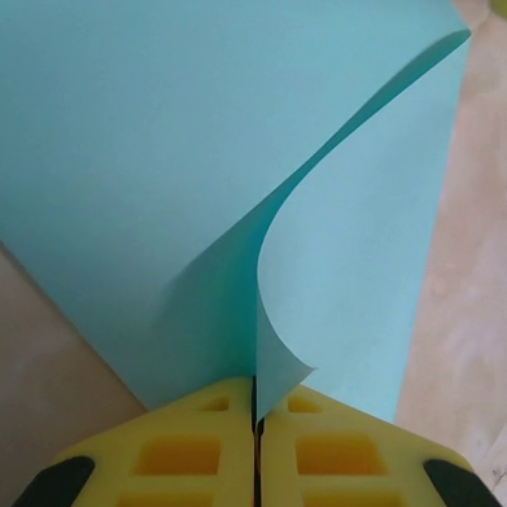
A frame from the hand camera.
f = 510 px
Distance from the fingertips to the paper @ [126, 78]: 6.1 centimeters.
